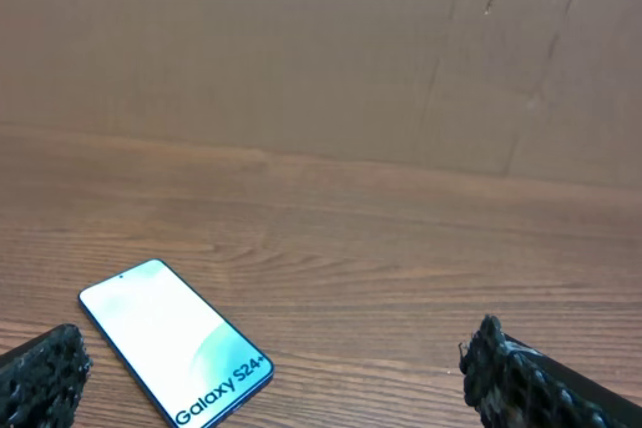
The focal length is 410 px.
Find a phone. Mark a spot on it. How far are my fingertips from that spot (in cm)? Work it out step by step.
Where the fingertips would meet: pixel (280, 347), depth ≈ 9.5 cm
Phone: pixel (198, 367), depth ≈ 27.0 cm
Forward = object depth - fingertip depth = 27.0 - 9.5 = 17.5 cm
Right of the fingertips ≈ -5.6 cm
Down from the fingertips ≈ 7.6 cm
Distance = sqrt(forward^2 + right^2 + down^2) = sqrt(17.5^2 + (-5.6)^2 + 7.6^2) = 19.9 cm
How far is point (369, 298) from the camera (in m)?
0.355
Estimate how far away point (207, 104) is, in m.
0.594
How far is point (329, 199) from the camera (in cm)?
50.5
